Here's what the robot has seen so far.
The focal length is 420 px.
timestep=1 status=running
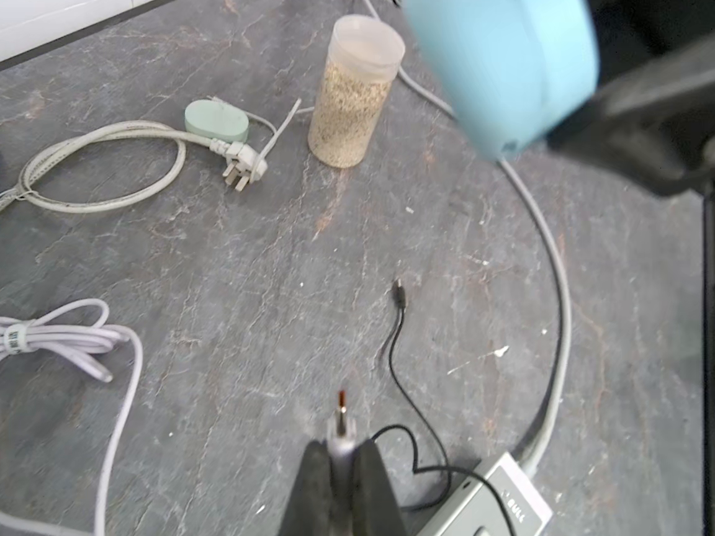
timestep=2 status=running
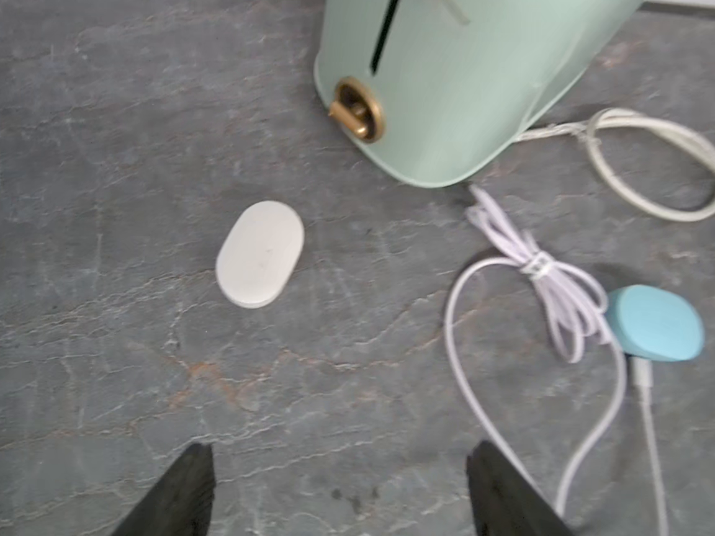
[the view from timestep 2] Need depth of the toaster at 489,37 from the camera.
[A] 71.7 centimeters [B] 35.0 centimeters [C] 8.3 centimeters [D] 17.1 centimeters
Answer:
D
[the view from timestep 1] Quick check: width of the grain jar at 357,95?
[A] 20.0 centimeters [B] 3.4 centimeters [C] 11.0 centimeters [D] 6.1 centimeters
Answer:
D
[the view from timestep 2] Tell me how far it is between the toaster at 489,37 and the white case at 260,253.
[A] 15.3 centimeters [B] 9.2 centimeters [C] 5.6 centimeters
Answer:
A
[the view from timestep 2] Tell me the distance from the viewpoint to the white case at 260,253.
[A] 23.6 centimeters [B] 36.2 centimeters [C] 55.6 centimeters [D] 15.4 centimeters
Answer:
A
